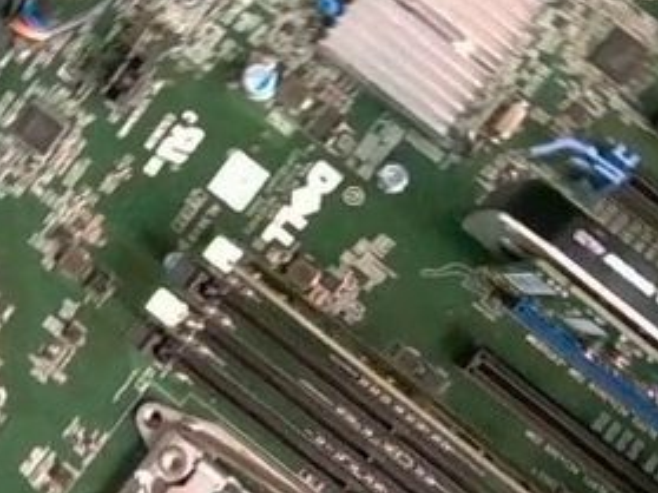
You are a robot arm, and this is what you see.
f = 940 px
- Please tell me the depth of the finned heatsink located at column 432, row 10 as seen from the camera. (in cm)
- That's 25.7 centimetres.
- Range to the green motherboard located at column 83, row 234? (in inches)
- Depth: 10.4 inches.
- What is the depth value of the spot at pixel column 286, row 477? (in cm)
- 26.1 centimetres, roughly.
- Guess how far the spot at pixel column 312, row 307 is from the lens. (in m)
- It's 0.264 metres away.
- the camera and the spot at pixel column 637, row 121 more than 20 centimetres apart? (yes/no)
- yes
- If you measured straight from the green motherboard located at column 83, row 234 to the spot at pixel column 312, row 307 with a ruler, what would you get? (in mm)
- approx 69 millimetres
